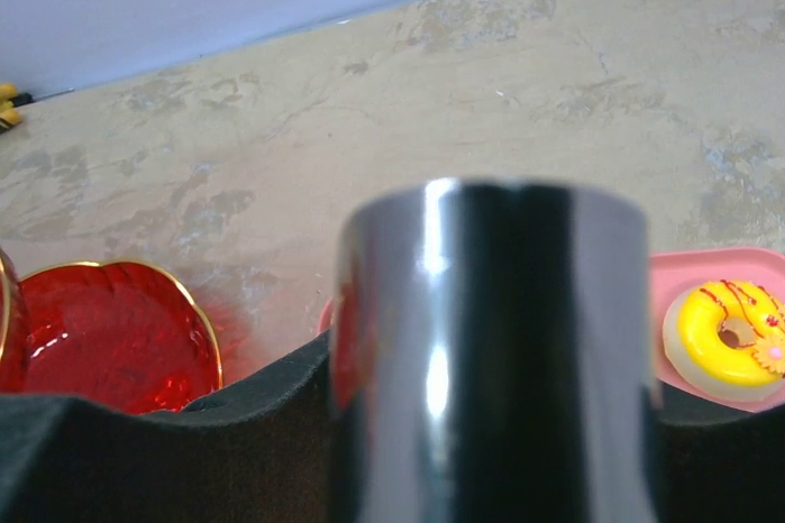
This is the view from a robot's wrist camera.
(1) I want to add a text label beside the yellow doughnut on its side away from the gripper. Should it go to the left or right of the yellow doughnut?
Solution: right
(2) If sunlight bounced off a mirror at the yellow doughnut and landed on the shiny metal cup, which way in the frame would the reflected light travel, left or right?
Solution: left
